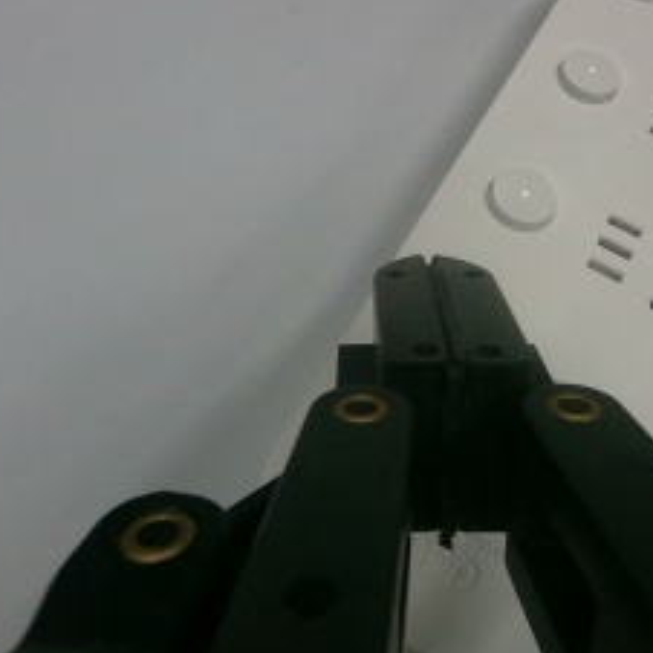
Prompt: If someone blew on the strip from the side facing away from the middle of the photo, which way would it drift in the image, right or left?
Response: left

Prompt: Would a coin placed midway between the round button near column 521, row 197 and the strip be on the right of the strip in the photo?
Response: no

